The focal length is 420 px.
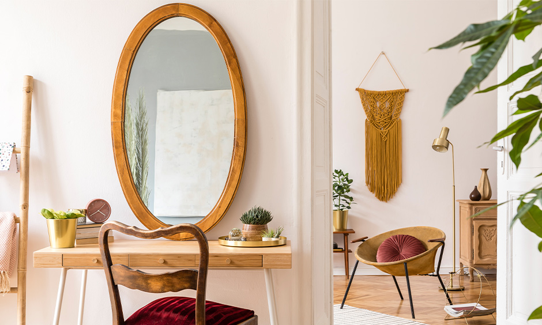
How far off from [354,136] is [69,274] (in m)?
3.52

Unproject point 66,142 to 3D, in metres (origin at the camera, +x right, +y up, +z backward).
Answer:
(-1.23, 0.12, -2.50)

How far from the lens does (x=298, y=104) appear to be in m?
2.35

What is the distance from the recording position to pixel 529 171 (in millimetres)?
2295

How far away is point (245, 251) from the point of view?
6.70 feet

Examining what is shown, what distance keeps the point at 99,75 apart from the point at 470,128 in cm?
422

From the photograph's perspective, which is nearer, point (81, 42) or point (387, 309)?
point (81, 42)

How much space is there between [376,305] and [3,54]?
135 inches

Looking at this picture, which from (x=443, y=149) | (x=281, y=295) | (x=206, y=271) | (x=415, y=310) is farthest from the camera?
(x=443, y=149)

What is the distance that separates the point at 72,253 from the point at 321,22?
1899mm

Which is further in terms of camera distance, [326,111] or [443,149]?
[443,149]

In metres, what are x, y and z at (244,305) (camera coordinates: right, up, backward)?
(-0.15, -0.83, -2.42)

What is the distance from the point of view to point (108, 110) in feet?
8.18

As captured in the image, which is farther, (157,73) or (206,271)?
(157,73)

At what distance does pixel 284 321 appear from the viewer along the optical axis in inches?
93.3

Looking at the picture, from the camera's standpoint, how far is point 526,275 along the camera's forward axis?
229 cm

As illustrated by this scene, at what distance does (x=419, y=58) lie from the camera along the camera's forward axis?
501cm

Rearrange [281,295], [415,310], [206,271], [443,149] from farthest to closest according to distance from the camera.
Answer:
[443,149]
[415,310]
[281,295]
[206,271]

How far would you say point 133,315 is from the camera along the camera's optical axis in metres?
1.78

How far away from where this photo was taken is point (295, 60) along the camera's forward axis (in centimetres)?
237

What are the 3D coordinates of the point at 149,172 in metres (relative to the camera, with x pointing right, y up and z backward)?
(-0.72, -0.06, -2.44)

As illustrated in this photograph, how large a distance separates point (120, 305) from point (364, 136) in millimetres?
3873

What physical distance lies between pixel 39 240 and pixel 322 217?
1.70m
